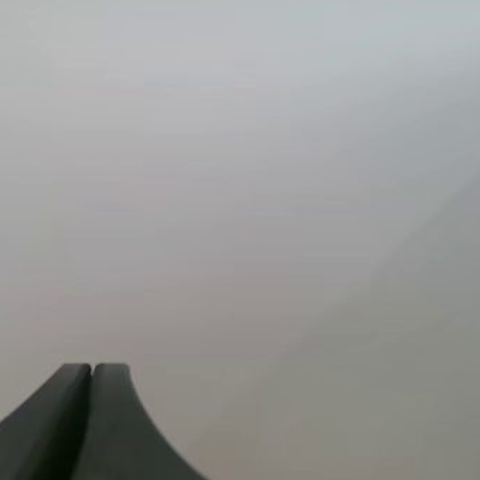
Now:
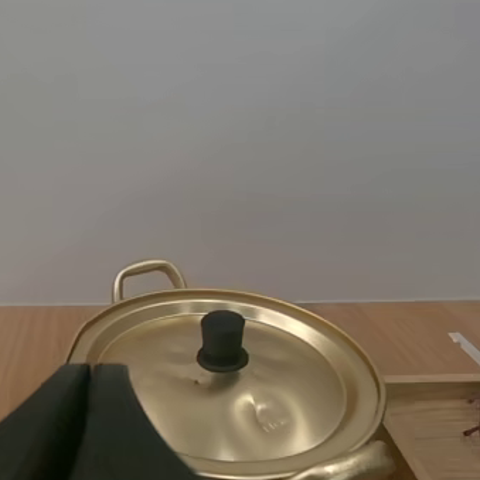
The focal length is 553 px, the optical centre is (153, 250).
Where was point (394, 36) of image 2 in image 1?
[273, 403]
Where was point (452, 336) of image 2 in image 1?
out of view
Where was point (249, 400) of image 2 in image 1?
out of view
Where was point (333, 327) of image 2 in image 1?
out of view
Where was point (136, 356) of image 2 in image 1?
out of view
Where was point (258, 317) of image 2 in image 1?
out of view
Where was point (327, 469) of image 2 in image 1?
out of view
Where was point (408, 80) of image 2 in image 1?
[290, 431]
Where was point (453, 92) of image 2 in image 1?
[327, 435]
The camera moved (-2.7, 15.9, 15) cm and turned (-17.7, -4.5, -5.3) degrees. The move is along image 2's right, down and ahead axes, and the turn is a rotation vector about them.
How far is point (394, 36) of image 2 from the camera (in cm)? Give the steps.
Same point in image 1: (273, 403)
Lens distortion: small
Without the rotation = (273, 403) rotated by (17.7, 4.5, 5.3) degrees = (307, 242)
Parallax in y = 242 − 36 = 206 px
Pixels from centre = 242 − 250 = -8 px
Depth = (focal length × move down − pixels from centre × move ahead) ÷ parallax = (553 × 15.9 − (-8) × 15) ÷ 206 = (8792.7 − (-120)) ÷ 206 = 8912.7 ÷ 206 = 43.3 cm
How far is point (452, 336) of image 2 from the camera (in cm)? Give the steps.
Same point in image 1: out of view, so can't triangulate
Depth ≈ 46.5 cm
